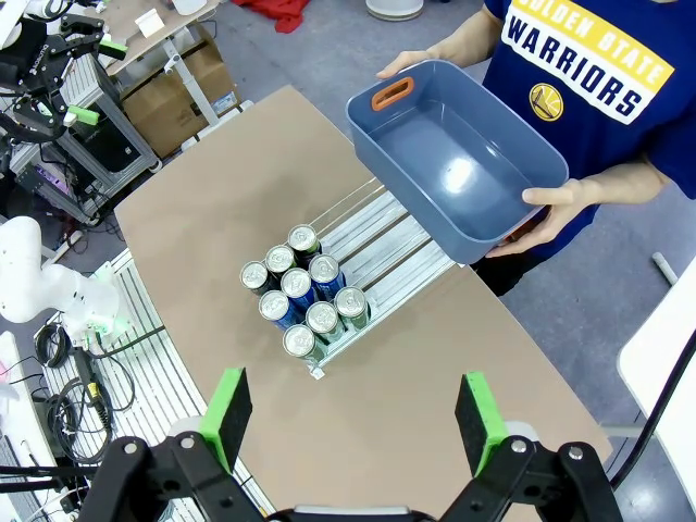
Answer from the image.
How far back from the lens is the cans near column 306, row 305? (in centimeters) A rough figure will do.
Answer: 67
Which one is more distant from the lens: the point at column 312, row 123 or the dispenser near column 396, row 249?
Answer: point at column 312, row 123
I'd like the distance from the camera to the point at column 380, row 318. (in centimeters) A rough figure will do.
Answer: 75
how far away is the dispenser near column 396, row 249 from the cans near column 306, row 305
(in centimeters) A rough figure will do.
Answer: 23
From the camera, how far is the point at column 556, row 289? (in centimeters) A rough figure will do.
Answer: 162
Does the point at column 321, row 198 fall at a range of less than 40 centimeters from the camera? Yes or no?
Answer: No
